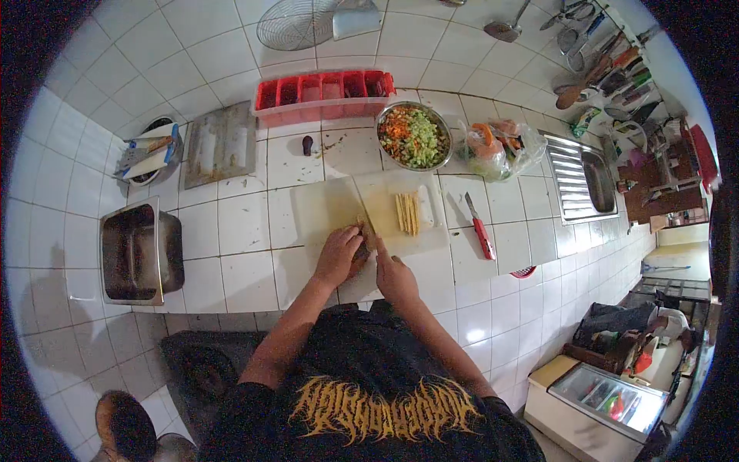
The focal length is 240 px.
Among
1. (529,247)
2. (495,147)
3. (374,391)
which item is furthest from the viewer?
(529,247)

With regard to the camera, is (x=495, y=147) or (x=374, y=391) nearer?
(x=374, y=391)

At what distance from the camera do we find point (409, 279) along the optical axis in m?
0.509

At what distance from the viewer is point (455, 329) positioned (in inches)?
59.29

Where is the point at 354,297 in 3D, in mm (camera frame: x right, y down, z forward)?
(-32, 133, 560)

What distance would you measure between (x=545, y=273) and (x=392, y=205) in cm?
180.7

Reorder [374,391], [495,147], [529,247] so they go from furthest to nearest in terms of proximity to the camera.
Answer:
[529,247], [495,147], [374,391]

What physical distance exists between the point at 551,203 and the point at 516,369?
5.309ft

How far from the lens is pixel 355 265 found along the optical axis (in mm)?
562

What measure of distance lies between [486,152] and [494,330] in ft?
4.985

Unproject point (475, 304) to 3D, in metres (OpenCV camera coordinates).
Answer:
(0.763, 0.436, 1.506)

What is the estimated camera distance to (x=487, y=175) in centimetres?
60.2

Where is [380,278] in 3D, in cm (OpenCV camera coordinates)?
(2.8, 8.0, 52.0)

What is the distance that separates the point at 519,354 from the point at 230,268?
83.64 inches

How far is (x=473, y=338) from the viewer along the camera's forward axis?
151.4 cm

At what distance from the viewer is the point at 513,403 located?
1.406 meters

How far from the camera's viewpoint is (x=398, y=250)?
603 millimetres

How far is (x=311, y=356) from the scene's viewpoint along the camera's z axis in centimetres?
32.8

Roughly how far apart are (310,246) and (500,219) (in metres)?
0.555

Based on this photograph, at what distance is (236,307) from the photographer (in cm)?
53.0

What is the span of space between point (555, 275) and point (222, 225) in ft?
7.781

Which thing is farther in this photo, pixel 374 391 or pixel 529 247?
pixel 529 247
